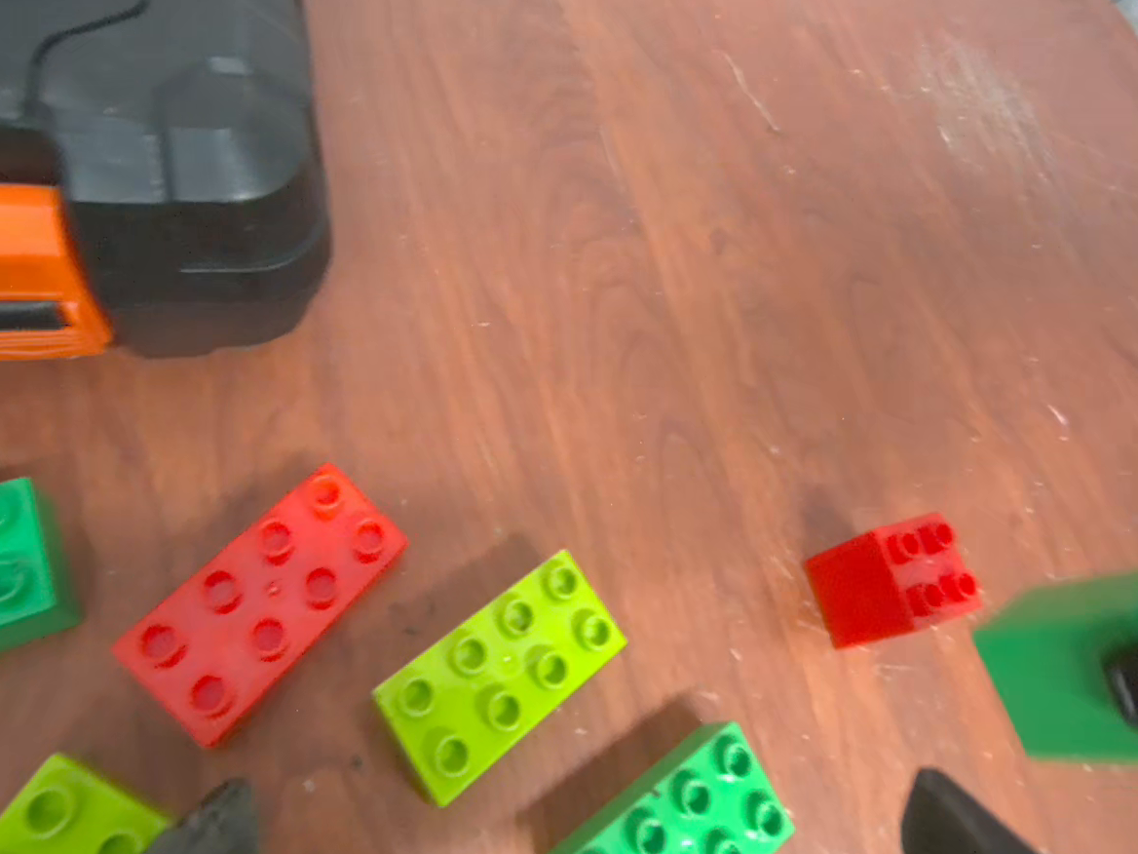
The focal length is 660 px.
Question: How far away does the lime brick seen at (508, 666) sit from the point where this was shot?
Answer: That's 7 in.

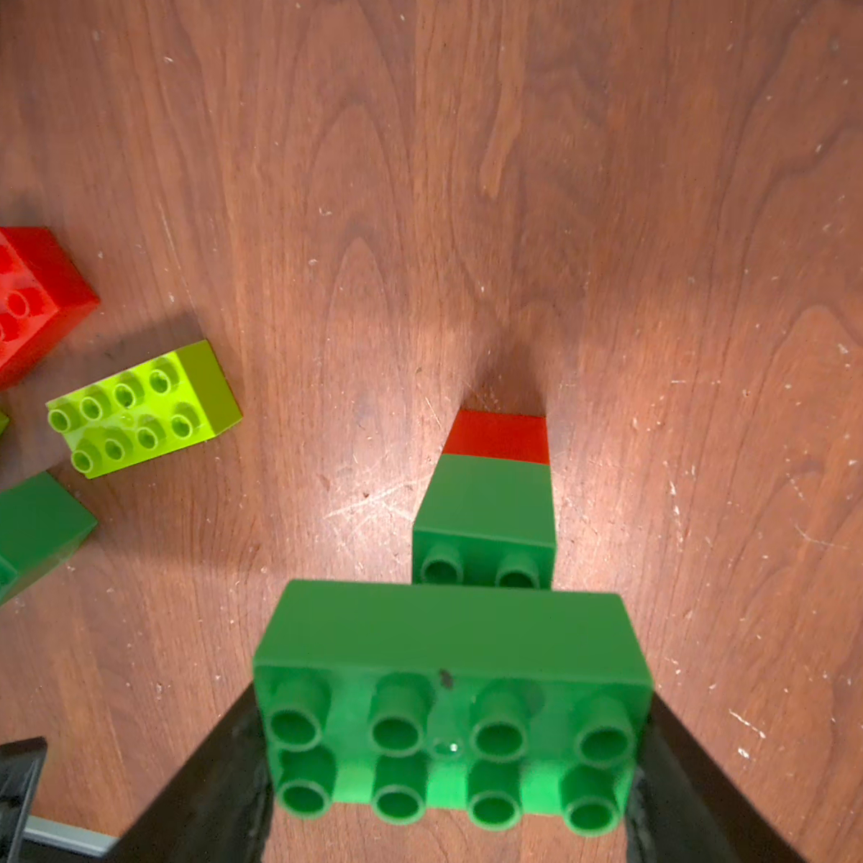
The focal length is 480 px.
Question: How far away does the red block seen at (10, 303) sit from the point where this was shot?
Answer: That's 7 in.

